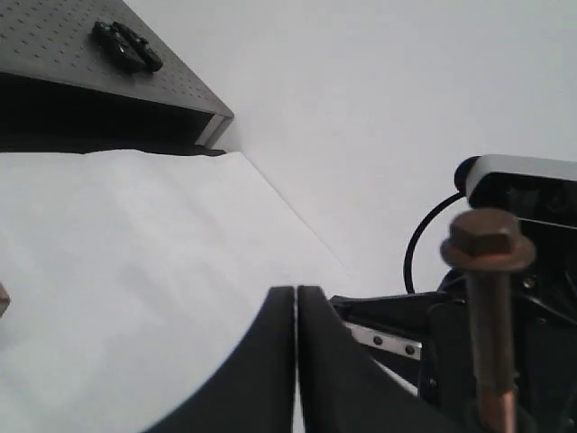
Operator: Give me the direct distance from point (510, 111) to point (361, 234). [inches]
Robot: About 12.0in
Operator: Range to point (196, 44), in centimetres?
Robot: About 89.7cm
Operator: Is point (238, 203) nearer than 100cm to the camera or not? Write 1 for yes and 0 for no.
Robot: 1
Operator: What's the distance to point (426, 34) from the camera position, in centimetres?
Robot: About 71.6cm
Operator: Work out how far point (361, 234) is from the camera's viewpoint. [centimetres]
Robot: About 78.9cm
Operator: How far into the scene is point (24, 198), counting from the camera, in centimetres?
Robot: About 40.5cm
